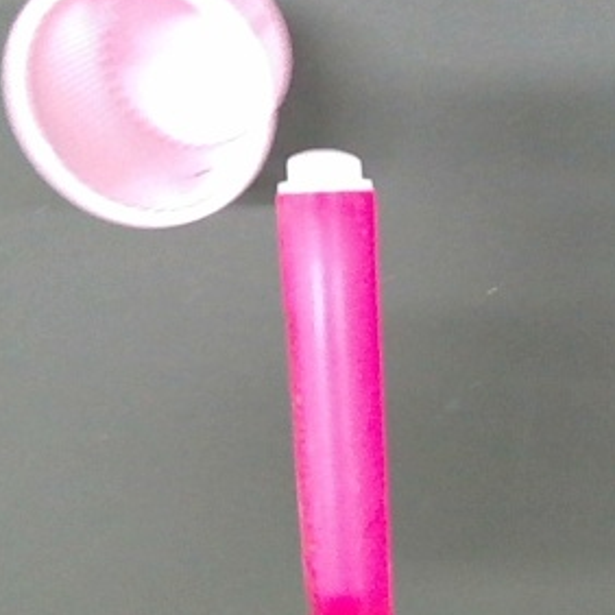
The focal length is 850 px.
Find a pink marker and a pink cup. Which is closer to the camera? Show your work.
Pink marker: pixel (326, 203), depth: about 13.4 cm
Pink cup: pixel (147, 66), depth: about 37.6 cm
Comparison: 13.4 < 37.6
Closer: pink marker
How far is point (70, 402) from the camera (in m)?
0.47
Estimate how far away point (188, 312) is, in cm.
44.3
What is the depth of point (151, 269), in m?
0.43
